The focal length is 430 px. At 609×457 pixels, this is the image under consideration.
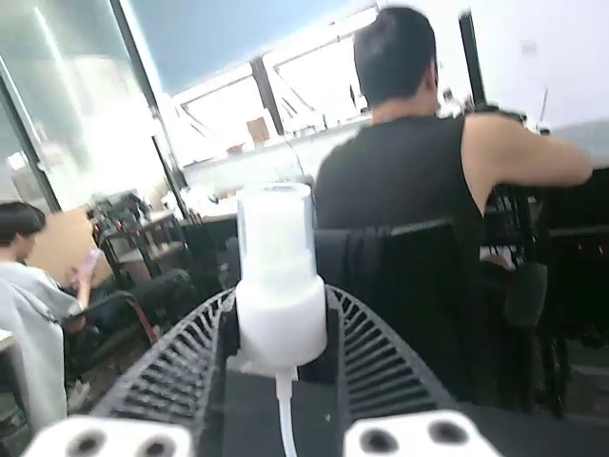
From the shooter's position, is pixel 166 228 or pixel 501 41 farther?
pixel 166 228

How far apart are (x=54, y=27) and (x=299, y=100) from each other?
199.3 centimetres

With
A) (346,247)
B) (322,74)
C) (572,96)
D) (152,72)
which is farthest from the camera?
(152,72)

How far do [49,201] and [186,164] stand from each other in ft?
3.430

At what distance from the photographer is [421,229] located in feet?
2.385

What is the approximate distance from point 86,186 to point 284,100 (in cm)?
176.7

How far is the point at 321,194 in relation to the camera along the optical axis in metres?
0.887

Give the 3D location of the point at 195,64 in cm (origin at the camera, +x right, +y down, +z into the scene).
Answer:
(-70.1, -107.4, 293.8)

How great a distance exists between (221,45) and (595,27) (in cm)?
204.6

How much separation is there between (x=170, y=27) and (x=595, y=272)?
282.5 cm

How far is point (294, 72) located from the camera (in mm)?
2592

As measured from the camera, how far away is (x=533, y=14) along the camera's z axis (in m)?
1.653

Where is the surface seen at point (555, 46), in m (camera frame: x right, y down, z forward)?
(0.971, -0.670, 1.643)

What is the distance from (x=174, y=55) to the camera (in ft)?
9.859

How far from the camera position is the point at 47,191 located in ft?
10.473

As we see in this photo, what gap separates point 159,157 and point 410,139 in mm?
2523

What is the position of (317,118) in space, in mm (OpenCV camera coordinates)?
(109, -627, 2598)

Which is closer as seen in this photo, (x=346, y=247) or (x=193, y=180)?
(x=346, y=247)

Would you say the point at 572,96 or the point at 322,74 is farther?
the point at 322,74

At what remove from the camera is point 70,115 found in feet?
10.750

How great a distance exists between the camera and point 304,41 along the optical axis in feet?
8.194

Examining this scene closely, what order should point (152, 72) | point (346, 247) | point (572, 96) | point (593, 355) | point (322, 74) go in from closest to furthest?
point (346, 247), point (593, 355), point (572, 96), point (322, 74), point (152, 72)

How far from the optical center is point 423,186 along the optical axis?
0.761 metres
